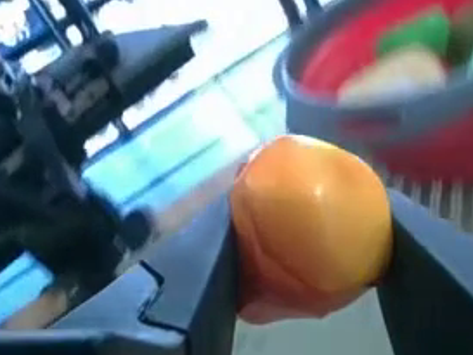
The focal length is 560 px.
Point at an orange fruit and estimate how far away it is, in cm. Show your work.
Pixel: (311, 201)
Edges: (305, 137), (319, 315)
Apparent span = sqrt((319 - 305)**2 + (315 - 137)**2) = 179 px
Real span ~ 2.9 cm
Depth = focal length * real span / apparent span = 560 * 2.9 / 179 = 9.1 cm
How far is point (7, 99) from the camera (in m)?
0.39
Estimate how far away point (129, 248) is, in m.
0.64
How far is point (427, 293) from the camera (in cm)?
7.6
